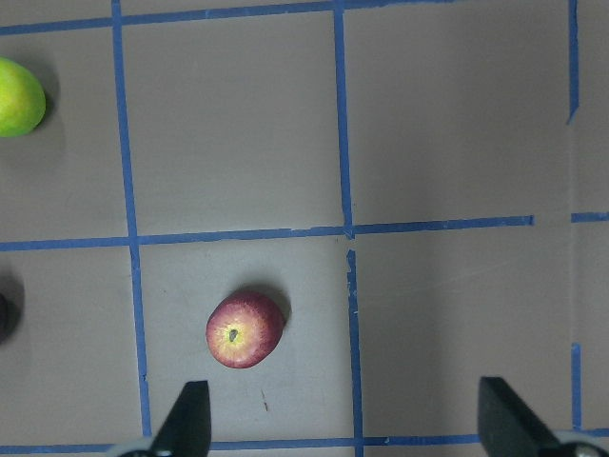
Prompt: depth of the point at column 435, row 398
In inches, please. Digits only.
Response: 19.3

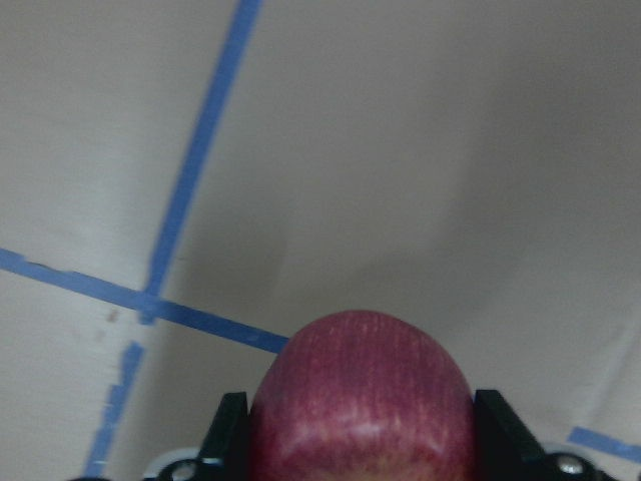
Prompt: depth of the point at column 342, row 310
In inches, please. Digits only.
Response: 9.3

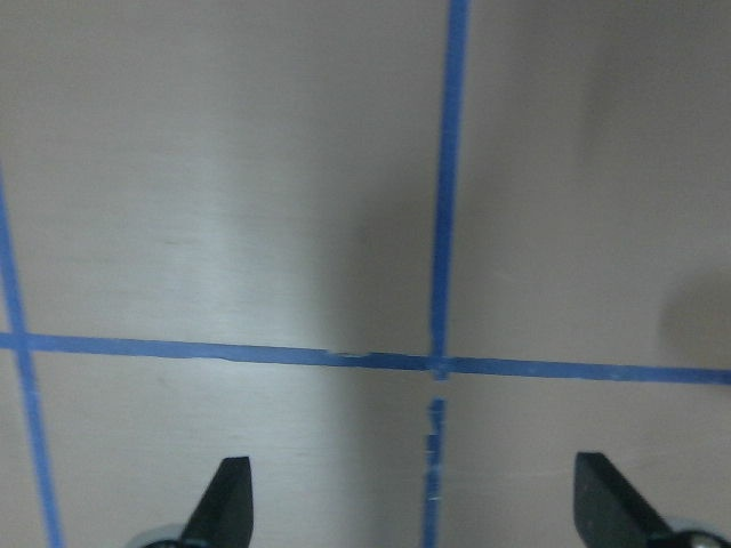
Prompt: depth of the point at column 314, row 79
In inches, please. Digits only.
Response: 10.6

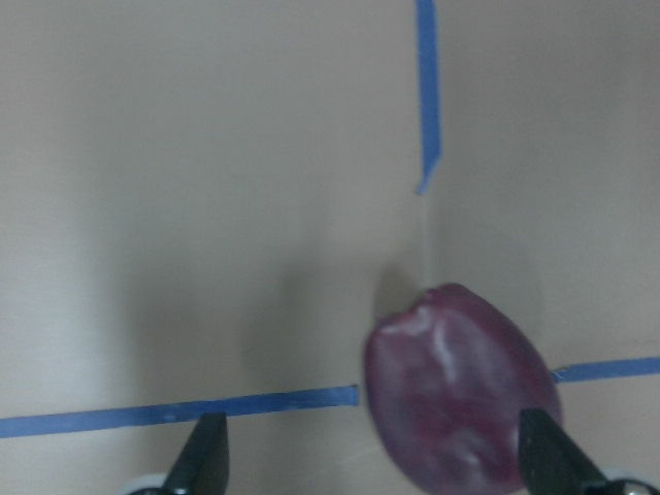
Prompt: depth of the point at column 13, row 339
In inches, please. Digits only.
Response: 8.9

